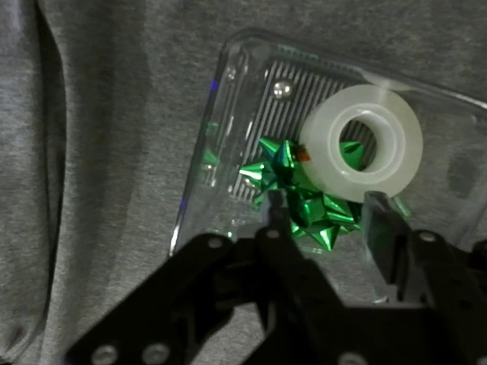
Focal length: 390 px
| the white tape roll at (399, 152) real width | 0.058 m. |
| the white tape roll at (399, 152) depth (from camera) | 0.182 m. |
